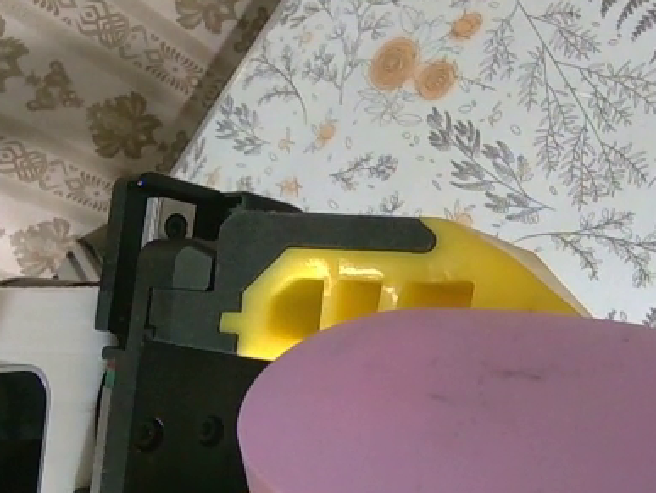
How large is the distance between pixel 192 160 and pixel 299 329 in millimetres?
484

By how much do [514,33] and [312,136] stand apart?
0.520ft

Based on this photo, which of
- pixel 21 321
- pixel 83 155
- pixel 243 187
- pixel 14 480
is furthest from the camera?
pixel 83 155

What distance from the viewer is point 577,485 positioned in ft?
0.202

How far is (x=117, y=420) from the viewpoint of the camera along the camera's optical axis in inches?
4.90

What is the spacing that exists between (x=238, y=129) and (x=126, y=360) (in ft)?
1.446

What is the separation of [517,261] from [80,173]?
0.591 metres

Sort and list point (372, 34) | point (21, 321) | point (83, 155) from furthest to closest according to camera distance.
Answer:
1. point (83, 155)
2. point (372, 34)
3. point (21, 321)

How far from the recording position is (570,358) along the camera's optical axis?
0.080 meters

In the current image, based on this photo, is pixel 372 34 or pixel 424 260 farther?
pixel 372 34

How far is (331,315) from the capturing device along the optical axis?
0.110 metres

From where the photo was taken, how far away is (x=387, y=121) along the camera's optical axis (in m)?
0.451

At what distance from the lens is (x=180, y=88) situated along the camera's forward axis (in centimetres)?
63.8

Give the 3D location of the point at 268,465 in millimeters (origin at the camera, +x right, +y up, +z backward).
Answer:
(-6, -24, -71)

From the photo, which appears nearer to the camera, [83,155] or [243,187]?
[243,187]

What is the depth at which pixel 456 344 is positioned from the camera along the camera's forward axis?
8.6 centimetres

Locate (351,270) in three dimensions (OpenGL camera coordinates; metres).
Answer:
(0.004, -0.004, -0.108)

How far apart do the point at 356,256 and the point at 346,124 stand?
377 millimetres

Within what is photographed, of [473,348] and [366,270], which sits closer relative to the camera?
[473,348]

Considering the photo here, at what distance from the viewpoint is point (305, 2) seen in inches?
21.31

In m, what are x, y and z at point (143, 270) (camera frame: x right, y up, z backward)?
(-0.035, -0.005, -0.126)

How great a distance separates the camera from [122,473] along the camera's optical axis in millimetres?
121

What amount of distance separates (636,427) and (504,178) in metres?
0.328
